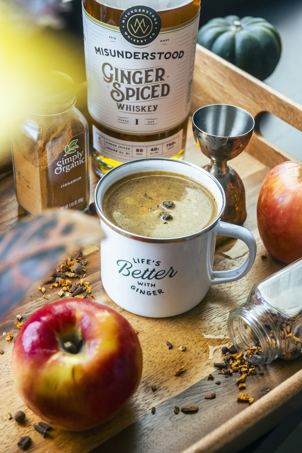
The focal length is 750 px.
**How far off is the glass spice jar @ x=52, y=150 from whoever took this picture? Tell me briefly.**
The distance from the camera to the glass spice jar @ x=52, y=150 is 547mm.

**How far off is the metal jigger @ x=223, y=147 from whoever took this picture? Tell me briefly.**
The distance from the camera to the metal jigger @ x=223, y=147 is 555mm.

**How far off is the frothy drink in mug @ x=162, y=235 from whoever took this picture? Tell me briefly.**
The distance from the camera to the frothy drink in mug @ x=162, y=235 is 502mm.

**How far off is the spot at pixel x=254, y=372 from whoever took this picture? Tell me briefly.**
The distance from the camera to the spot at pixel x=254, y=372 is 490mm.

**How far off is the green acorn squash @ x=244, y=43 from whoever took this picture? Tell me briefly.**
The distance from the camera to the green acorn squash @ x=244, y=43 is 831mm.

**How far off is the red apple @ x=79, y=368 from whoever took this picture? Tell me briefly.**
The distance from the camera to the red apple @ x=79, y=368 is 425mm.

